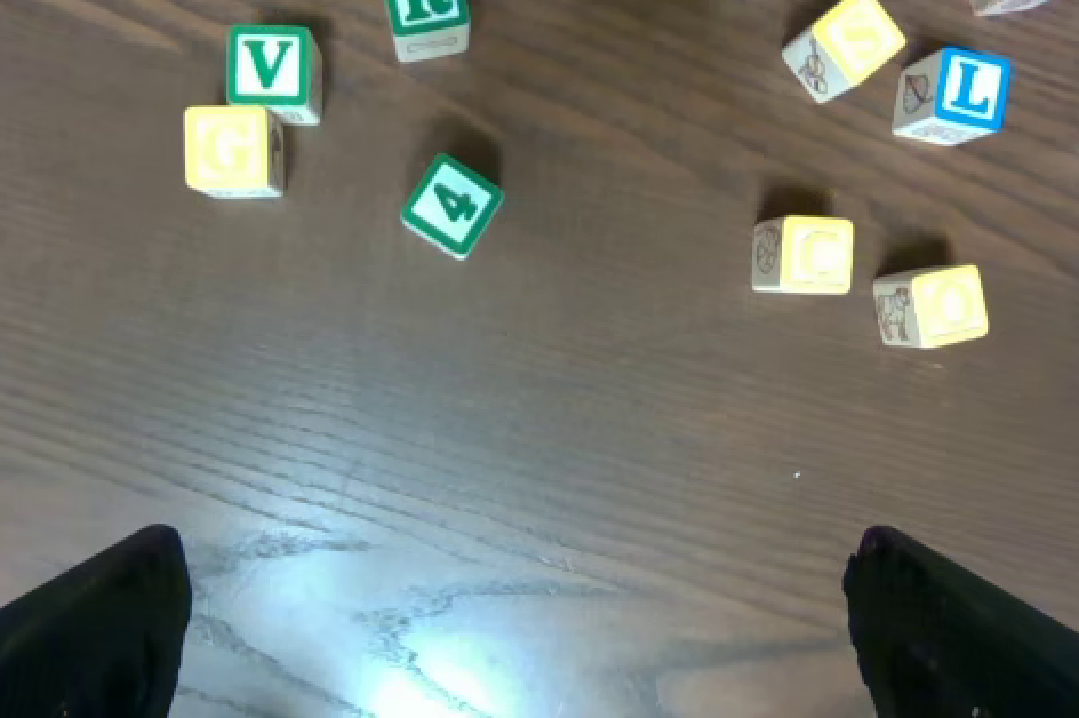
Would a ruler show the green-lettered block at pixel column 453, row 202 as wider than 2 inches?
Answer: no
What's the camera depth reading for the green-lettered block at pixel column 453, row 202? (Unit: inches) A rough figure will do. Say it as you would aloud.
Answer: eleven inches
